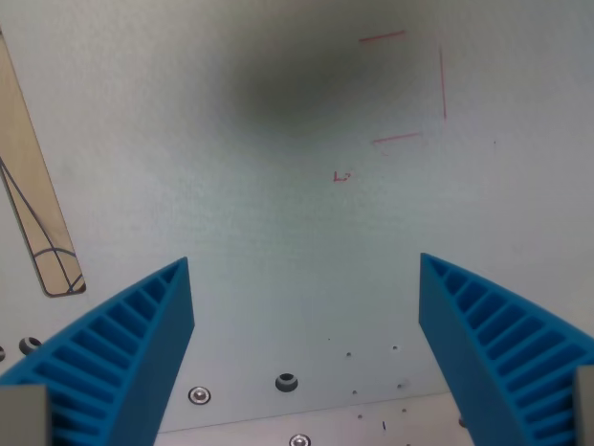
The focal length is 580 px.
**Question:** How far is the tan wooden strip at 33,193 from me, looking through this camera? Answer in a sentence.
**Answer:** The distance from the camera to the tan wooden strip at 33,193 is 43.2 cm.

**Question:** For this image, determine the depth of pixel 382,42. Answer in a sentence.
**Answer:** Measured from the camera, pixel 382,42 is 39.6 cm away.

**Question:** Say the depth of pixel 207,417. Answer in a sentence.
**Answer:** The z-distance from the camera to pixel 207,417 is 52.8 cm.

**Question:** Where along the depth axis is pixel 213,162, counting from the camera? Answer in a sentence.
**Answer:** The depth of pixel 213,162 is 42.7 cm.

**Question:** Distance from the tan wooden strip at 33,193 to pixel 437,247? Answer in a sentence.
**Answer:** Going straight from pixel 437,247 to the tan wooden strip at 33,193 covers 31.0 cm.

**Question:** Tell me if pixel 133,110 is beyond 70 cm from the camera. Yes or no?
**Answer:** no

